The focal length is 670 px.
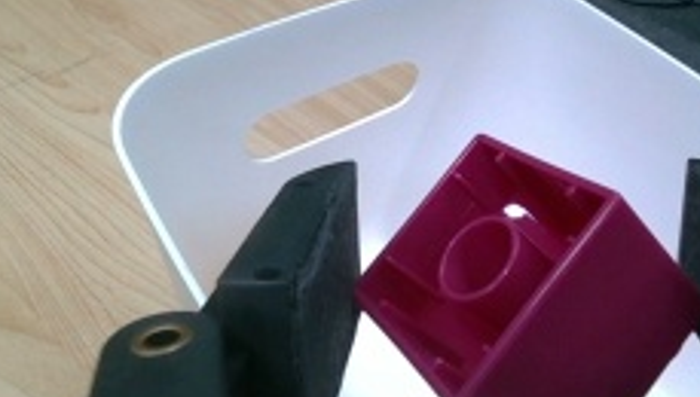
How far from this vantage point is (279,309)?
0.069m

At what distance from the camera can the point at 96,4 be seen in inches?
19.23

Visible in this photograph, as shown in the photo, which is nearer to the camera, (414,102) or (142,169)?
(142,169)

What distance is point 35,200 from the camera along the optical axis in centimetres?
37.4

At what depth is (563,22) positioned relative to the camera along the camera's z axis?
256 millimetres

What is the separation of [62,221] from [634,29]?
154.4cm

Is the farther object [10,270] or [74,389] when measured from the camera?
[10,270]

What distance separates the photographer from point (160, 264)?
0.347 meters

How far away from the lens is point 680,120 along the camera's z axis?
22.8 cm

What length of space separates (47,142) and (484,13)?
262 mm

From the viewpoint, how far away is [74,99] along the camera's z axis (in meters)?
0.426

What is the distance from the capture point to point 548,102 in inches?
11.00

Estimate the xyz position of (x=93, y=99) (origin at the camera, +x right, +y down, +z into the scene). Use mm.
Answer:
(-151, -60, 425)

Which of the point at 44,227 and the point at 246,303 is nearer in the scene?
the point at 246,303

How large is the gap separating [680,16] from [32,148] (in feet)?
5.438

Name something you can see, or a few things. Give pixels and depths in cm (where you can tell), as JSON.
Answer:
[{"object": "slot handle", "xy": [328, 108], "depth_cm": 42.3}, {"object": "magenta block", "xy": [536, 325]}]

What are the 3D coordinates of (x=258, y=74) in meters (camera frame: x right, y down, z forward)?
(-0.031, -0.044, 0.240)

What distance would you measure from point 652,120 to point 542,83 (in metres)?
0.054
